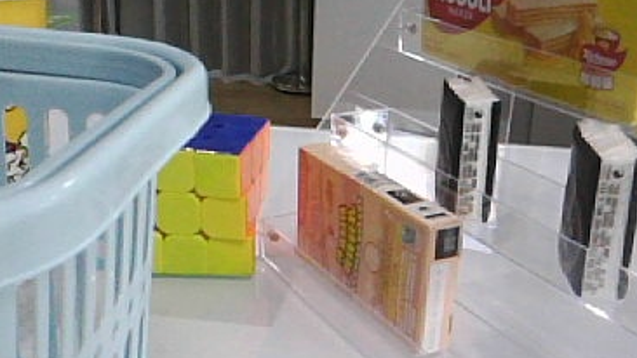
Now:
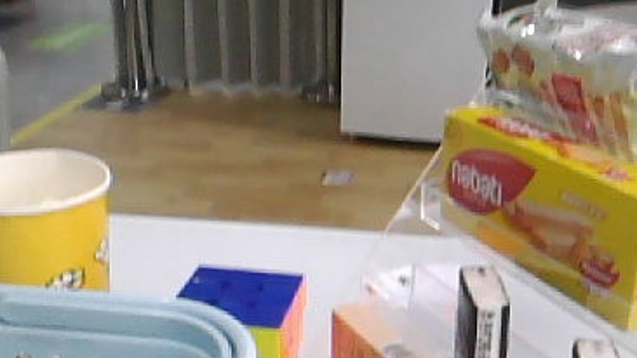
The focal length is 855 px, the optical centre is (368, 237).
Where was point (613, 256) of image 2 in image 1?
[620, 30]
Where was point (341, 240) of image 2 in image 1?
[311, 131]
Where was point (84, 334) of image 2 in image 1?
[2, 74]
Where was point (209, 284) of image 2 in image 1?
hidden
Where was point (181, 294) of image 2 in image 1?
hidden
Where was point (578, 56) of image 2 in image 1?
out of view
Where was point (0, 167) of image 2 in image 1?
out of view
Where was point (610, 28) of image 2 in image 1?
out of view
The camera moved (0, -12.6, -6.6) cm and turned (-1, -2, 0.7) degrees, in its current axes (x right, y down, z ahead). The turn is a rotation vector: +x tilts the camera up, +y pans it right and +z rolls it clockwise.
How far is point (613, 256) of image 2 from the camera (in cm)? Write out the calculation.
Match in image 1: (620, 30)
Lens distortion: small
Corrected for the turn = (620, 30) rotated by (1, 2, -0.7) degrees = (651, 8)
Disparity in y = 8 - 256 = -248 px
Pixels from centre = 8 - 237 = -229 px
Depth = (focal length * move down - pixels from centre * move ahead) / disparity = (855 * (-12.6) - (-229) * (-6.6)) / (-248) = (-10773 - 1511.4) / (-248) = -12284.4 / (-248) = 49.5 cm
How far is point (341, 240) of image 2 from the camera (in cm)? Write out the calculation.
Match in image 1: (311, 131)
Lens distortion: small
Corrected for the turn = (311, 131) rotated by (1, 2, -0.7) degrees = (339, 117)
Disparity in y = 117 - 240 = -123 px
Pixels from centre = 117 - 237 = -120 px
Depth = (focal length * move down - pixels from centre * move ahead) / disparity = (855 * (-12.6) - (-120) * (-6.6)) / (-123) = (-10773 - 792) / (-123) = -11565 / (-123) = 94.0 cm
